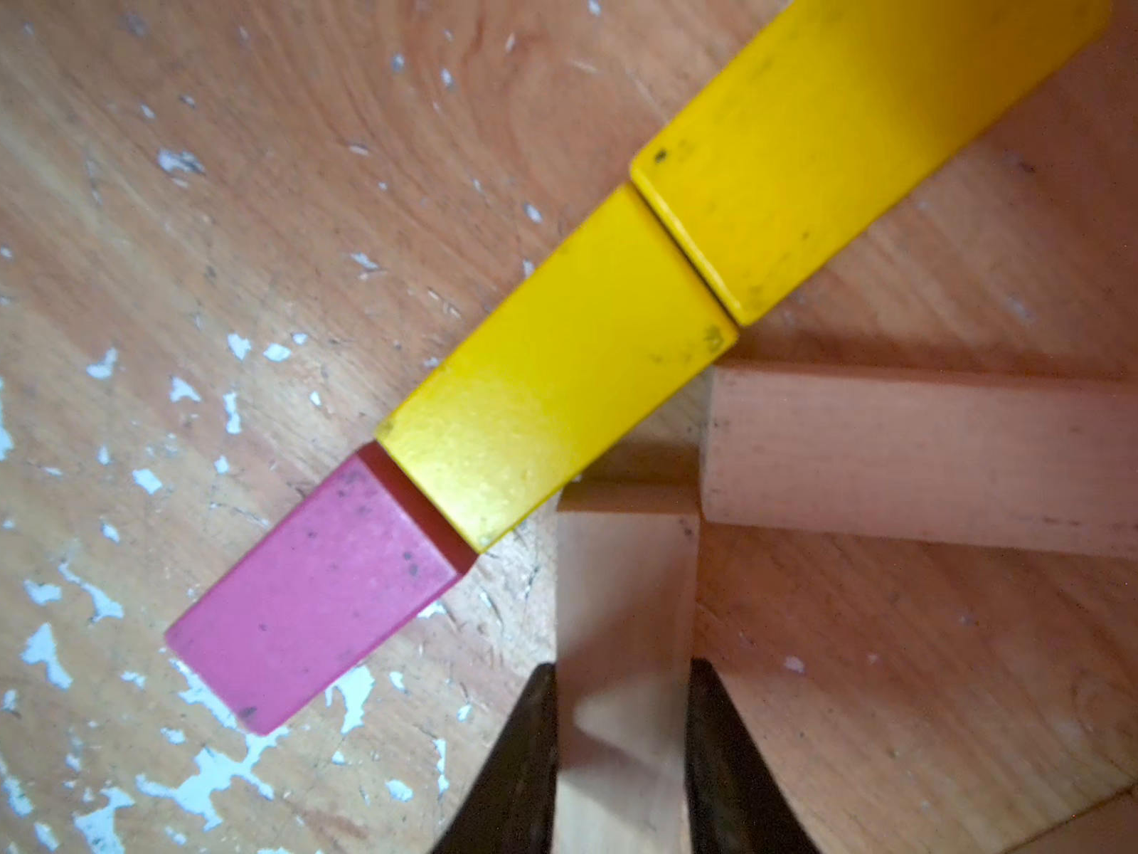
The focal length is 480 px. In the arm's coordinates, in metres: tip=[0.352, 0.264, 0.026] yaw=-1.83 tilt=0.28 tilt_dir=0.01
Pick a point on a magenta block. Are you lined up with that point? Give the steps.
Magenta block: pixel (309, 599)
Where the gripper would land: (627, 690)
Offset right in the picture ≈ -0.059 m
Offset up in the picture ≈ 0.020 m
Picture right, in the arm's axes = (cos(yaw), sin(yaw)) = (cos(-1.83), sin(-1.83)) = (-0.256, -0.967)
Picture up, in the arm's axes = (-sin(yaw), cos(yaw)) = (0.967, -0.256)
Move = offset right * picture right + offset up * picture up = -0.059 * (-0.256, -0.967) + 0.020 * (0.967, -0.256) = (0.034, 0.052) m
Target = tip + move = (0.352, 0.264) + (0.034, 0.052) = (0.386, 0.316) m
Distance to move = sqrt(0.034^2 + 0.052^2) = 0.062 m
Lined up (within 0.02 m)? 0.062 >= 0.02, so no
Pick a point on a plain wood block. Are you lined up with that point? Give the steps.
Plain wood block: pixel (625, 585)
Where the gripper would land: (627, 690)
Offset right in the picture ≈ 0.000 m
Offset up in the picture ≈ 0.025 m
Picture right, in the arm's axes = (cos(yaw), sin(yaw)) = (cos(-1.83), sin(-1.83)) = (-0.256, -0.967)
Picture up, in the arm's axes = (-sin(yaw), cos(yaw)) = (0.967, -0.256)
Move = offset right * picture right + offset up * picture up = 0.000 * (-0.256, -0.967) + 0.025 * (0.967, -0.256) = (0.024, -0.006) m
Target = tip + move = (0.352, 0.264) + (0.024, -0.006) = (0.376, 0.258) m
Distance to move = sqrt(0.024^2 + (-0.006)^2) = 0.025 m
Lined up (within 0.02 m)? 0.025 >= 0.02, so no
